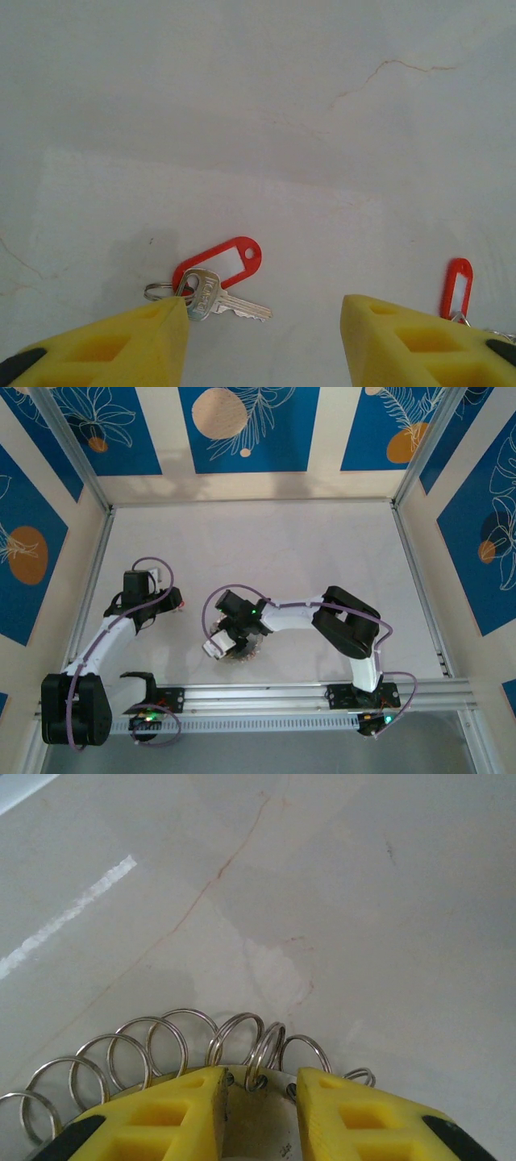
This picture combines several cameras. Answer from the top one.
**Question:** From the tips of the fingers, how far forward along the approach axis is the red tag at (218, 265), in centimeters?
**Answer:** About 6.3 cm

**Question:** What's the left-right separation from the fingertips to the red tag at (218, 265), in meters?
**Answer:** 0.023 m left

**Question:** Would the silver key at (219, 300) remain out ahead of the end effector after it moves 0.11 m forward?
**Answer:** No

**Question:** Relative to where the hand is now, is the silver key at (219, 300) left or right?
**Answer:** Left

